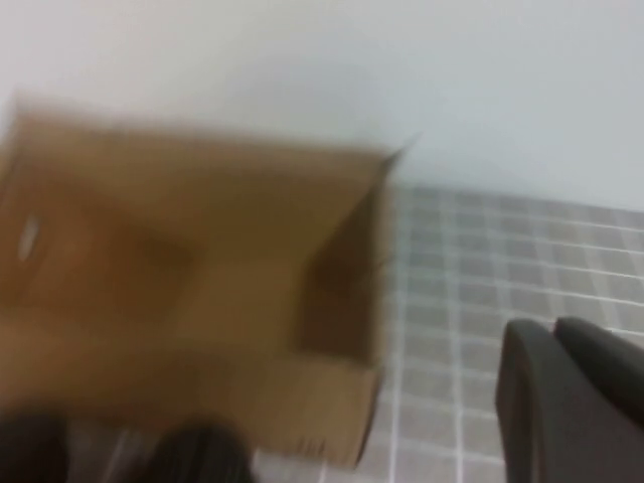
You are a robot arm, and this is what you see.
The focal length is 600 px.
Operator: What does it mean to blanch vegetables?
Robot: Boil briefly, then chill quickly
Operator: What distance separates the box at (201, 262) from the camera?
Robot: 0.560 meters
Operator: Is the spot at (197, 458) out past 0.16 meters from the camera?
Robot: yep
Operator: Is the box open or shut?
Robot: It's open
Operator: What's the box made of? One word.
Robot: Cardboard
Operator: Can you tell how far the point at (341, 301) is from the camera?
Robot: 0.531 meters
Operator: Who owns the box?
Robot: Can't tell from the photo
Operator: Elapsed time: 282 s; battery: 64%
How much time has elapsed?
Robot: 282 seconds
